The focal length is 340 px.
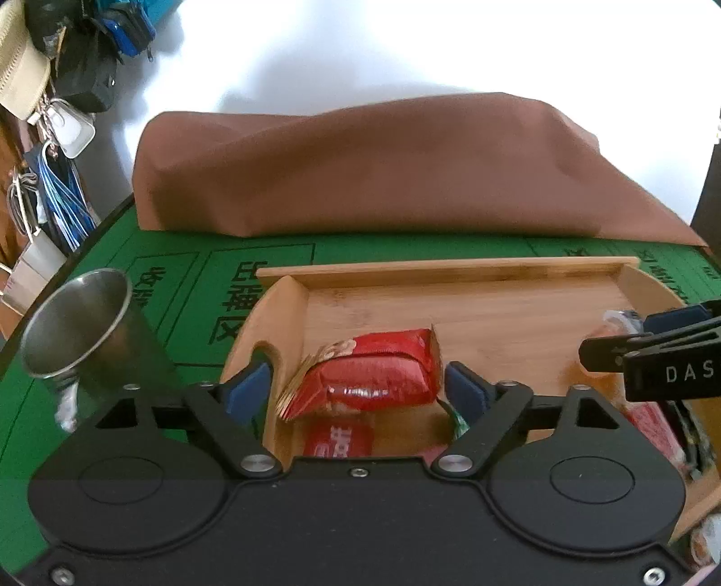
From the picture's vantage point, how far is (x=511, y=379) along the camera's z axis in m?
0.197

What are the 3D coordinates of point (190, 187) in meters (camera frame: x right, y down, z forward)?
(-0.182, -0.106, 0.323)

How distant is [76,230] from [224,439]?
769 mm

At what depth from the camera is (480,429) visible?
7.1 cm

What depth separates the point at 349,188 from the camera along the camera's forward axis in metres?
0.352

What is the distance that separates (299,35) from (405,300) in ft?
2.277

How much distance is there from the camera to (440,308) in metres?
0.249

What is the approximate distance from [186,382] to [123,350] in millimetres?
78

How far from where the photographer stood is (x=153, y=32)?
41.0 cm

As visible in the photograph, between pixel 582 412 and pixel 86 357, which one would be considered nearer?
pixel 582 412

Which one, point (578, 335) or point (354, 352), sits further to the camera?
point (578, 335)

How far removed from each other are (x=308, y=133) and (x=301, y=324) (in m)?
0.216

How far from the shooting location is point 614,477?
44 mm

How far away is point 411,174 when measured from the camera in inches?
14.18

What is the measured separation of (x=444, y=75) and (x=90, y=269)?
79.0cm

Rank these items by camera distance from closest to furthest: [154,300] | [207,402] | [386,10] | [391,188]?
[207,402] < [154,300] < [391,188] < [386,10]

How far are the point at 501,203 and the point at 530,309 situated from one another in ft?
0.480

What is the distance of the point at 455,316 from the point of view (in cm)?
24.2

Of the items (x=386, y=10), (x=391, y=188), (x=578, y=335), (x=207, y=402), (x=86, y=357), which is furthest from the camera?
(x=386, y=10)

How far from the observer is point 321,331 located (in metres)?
0.238

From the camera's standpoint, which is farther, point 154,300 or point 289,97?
point 289,97

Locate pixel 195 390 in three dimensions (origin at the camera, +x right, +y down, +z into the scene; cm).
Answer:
(-4.9, 3.2, 9.0)

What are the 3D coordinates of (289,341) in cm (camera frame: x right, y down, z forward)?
(-4.6, 3.8, 22.1)
